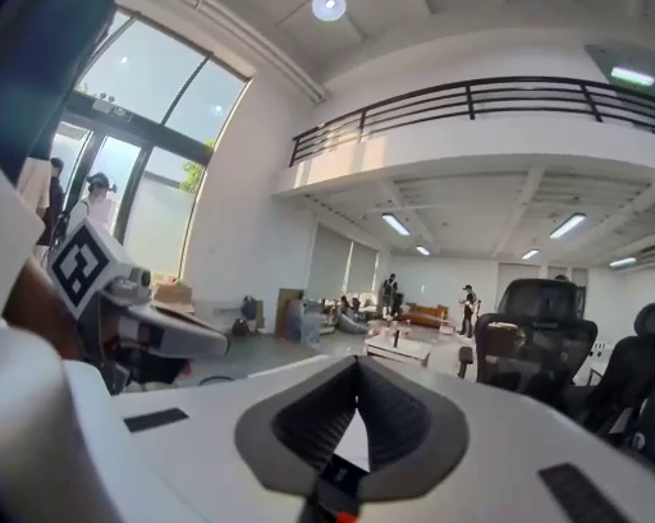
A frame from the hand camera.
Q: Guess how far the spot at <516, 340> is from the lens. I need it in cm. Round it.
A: 48 centimetres
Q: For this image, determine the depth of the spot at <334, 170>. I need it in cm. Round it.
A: 250 centimetres
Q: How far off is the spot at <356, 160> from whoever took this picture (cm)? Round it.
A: 226 centimetres
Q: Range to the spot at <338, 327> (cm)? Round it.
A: 497 centimetres
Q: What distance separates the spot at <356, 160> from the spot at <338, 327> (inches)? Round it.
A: 161 inches
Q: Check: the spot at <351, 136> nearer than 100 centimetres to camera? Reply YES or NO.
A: NO
